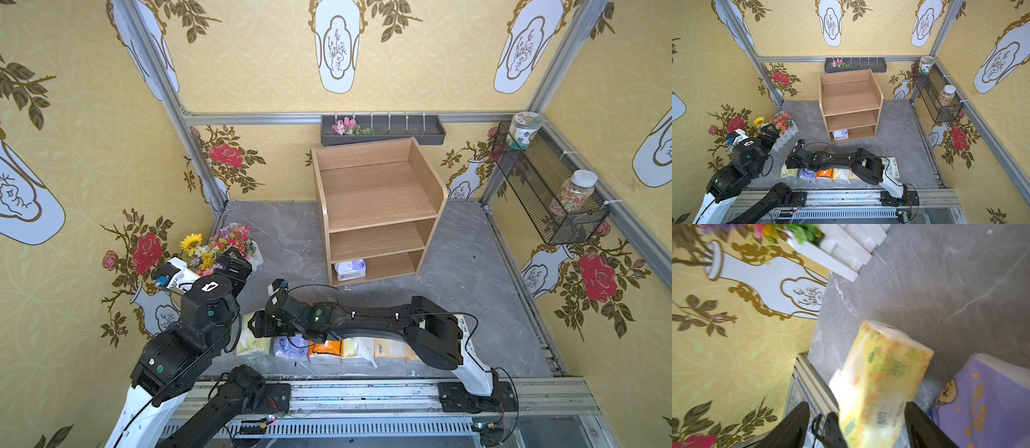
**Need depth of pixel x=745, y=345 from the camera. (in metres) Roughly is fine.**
0.32 m

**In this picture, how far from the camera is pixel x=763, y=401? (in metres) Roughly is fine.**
0.40 m

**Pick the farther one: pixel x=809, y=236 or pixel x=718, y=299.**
pixel x=718, y=299

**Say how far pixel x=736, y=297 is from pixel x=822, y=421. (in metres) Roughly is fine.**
0.31 m

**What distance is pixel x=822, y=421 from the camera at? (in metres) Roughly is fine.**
0.27 m

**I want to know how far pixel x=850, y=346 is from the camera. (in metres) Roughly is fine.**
0.24 m

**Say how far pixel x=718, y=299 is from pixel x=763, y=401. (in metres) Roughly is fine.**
0.30 m

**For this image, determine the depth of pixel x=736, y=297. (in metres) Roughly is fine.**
0.27 m

